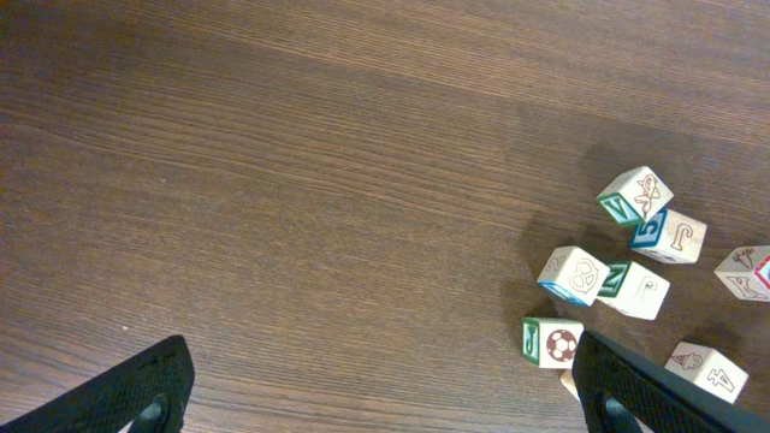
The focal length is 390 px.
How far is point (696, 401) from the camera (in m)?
0.065
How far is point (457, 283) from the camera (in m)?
0.292
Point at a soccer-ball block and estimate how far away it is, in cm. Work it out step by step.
Location: (741, 271)
Edge pixels: (742, 247), (742, 298)
Size in pixels = 298 - 247 = 51 px
Physical size ≈ 3.9 cm
Distance = focal length × physical size / size in pixels = 390 × 3.9 / 51 = 29.8 cm
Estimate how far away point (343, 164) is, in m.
0.300
